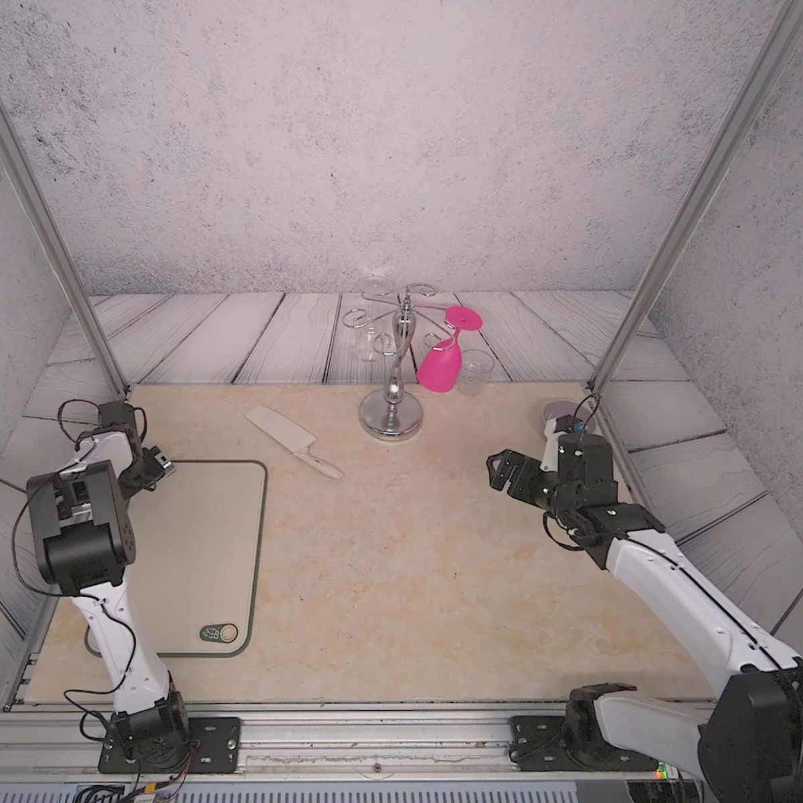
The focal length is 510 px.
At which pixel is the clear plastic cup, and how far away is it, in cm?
(476, 364), 122.1 cm
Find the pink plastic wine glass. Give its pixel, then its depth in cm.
(439, 370), 105.1 cm
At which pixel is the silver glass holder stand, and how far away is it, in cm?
(392, 415), 116.5 cm
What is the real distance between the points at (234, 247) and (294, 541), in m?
0.592
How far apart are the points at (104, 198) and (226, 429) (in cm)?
51.9
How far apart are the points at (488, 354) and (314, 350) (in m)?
0.412
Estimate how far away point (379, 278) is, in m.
1.053
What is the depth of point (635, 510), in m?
0.607
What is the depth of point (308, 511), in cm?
101.0
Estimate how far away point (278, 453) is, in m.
1.110
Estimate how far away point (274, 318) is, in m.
1.131
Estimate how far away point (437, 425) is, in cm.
115.7
